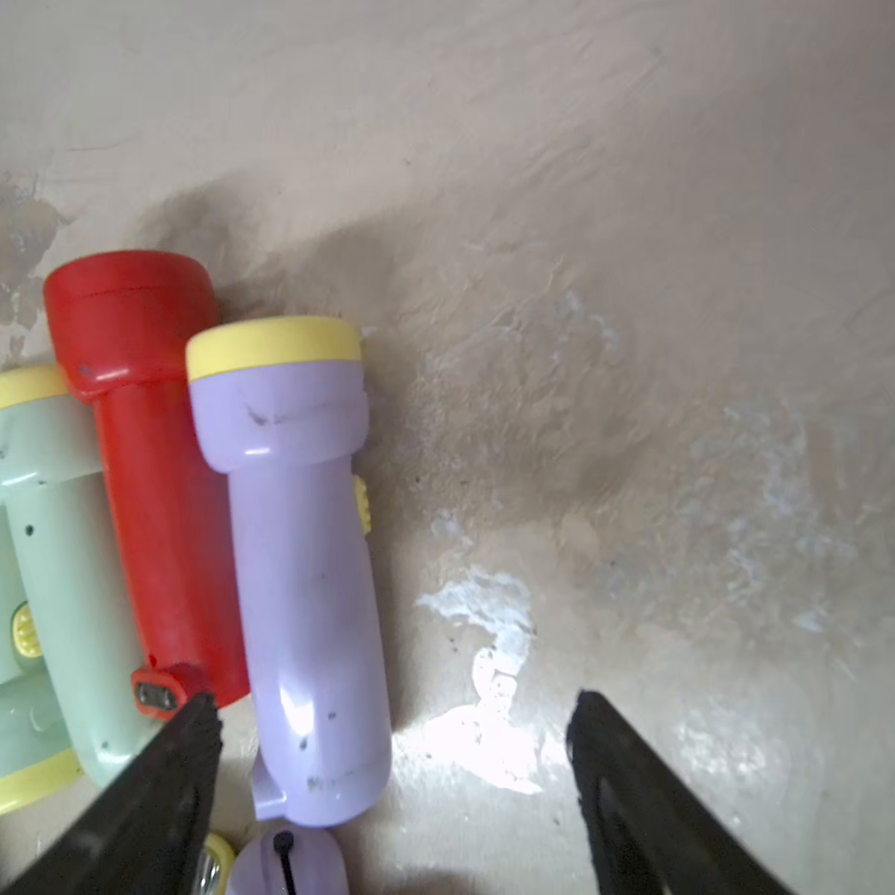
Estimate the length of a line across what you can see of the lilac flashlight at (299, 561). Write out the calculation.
Physical span ≈ 11.8 cm
Edges: (268, 319), (333, 826)
Span in pixels = √((333 − 268)² + (826 − 319)²) = 511 px
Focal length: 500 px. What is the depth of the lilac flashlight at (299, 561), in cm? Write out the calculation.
Distance from the camera = focal length × physical span ÷ span in pixels = 500 × 11.8 ÷ 511 = 11.5 cm
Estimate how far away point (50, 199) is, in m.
0.194
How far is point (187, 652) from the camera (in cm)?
13.7
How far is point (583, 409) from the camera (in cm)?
13.5
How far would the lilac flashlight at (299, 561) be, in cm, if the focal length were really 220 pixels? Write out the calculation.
Distance from the camera = focal length × physical span ÷ span in pixels = 220 × 11.8 ÷ 511 = 5.1 cm
